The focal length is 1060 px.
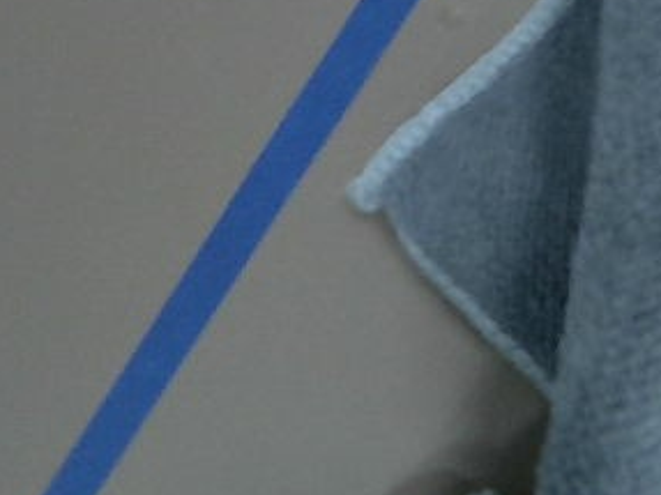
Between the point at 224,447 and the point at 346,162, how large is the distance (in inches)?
2.46

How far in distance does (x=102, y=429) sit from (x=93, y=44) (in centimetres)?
8.0

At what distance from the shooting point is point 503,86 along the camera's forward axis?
0.623ft

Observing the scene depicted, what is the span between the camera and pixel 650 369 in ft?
0.51

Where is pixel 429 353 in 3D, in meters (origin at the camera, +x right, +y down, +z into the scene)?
(0.018, 0.020, 0.199)

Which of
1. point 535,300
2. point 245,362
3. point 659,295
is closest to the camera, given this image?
point 659,295

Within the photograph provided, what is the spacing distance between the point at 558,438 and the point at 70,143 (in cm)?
12.2

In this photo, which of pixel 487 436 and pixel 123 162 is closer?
pixel 487 436

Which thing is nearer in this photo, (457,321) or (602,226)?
(602,226)

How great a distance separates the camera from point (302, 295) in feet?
0.68

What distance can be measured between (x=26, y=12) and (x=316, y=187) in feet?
0.26

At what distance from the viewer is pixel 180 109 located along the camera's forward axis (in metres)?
0.22

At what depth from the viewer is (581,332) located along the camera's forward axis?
165 millimetres

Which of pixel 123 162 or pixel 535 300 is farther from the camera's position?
pixel 123 162

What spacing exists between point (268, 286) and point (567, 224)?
0.06m

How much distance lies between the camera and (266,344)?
0.696ft

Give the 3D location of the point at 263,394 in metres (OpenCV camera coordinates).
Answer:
(-0.013, 0.029, 0.213)

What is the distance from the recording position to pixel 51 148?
22.9cm

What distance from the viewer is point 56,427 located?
0.759ft

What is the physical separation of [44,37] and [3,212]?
0.04 metres

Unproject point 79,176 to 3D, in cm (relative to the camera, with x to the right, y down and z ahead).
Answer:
(-5.3, -1.5, 22.7)

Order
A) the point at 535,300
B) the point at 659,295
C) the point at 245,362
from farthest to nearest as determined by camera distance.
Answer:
the point at 245,362 > the point at 535,300 > the point at 659,295

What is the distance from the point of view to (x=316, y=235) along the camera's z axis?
0.678ft
